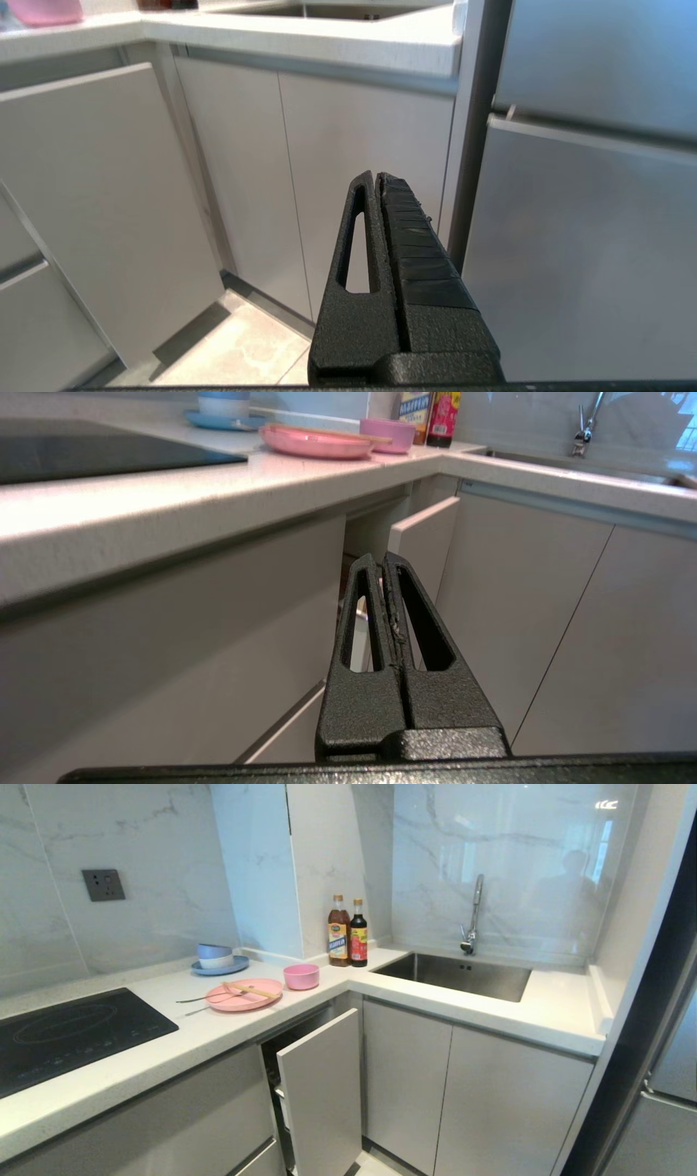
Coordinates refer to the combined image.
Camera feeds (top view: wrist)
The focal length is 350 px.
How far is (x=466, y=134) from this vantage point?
45.9 centimetres

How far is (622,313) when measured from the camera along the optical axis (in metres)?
0.363

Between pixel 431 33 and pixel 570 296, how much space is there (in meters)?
0.356

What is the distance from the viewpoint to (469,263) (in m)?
0.451

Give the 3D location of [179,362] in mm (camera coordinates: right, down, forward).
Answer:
(-474, 455, 959)

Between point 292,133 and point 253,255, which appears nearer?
point 292,133

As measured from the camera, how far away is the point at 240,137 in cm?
73.7

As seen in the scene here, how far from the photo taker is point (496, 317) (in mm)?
464

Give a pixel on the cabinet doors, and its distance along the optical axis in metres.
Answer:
(321,163), 0.631 metres

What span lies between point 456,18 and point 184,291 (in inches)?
34.96

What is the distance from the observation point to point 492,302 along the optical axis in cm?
45.4

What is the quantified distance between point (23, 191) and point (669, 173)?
867 millimetres

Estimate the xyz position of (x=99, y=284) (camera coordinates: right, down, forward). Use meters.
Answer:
(-0.529, 0.180, 0.728)

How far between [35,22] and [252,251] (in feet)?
2.100

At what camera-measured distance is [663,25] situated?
9.93 inches

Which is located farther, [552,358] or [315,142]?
[315,142]

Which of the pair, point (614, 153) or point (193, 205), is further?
point (193, 205)

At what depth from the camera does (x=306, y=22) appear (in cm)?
58.8
